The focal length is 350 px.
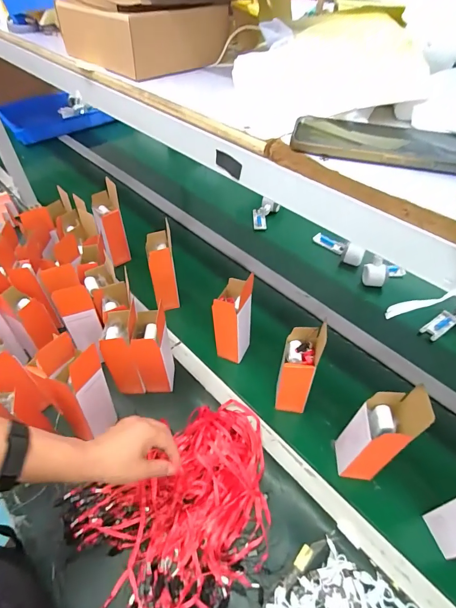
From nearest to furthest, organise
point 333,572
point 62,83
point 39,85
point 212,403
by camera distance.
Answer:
point 333,572, point 62,83, point 212,403, point 39,85

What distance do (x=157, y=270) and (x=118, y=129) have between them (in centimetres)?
124.6

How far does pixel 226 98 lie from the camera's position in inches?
20.27

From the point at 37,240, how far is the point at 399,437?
2.683 feet

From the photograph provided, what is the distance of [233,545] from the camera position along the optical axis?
0.571 m

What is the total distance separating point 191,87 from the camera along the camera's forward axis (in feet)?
1.635

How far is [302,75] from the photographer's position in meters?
0.475

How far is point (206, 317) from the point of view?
0.874 meters

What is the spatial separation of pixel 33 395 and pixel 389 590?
2.322 feet

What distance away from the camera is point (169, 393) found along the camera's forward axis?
0.753 metres

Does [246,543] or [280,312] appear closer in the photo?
[246,543]

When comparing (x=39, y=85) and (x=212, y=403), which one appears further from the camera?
(x=39, y=85)

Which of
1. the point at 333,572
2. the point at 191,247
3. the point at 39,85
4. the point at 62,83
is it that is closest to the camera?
the point at 333,572

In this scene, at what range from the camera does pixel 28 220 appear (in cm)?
79.9

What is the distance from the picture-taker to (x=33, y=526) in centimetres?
57.7

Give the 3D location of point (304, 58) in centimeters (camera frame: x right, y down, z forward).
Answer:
(9.7, -31.0, 44.4)

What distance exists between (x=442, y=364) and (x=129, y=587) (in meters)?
0.770

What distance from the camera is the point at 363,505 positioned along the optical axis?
64.7 centimetres

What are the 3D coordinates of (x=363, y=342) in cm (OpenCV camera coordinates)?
(31.5, 9.0, 82.8)

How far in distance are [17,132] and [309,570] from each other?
72.86 inches

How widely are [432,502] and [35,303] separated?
2.641 feet

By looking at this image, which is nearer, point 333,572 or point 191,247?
point 333,572

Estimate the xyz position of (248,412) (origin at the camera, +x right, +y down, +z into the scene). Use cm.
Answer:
(4.2, 22.2, 72.3)
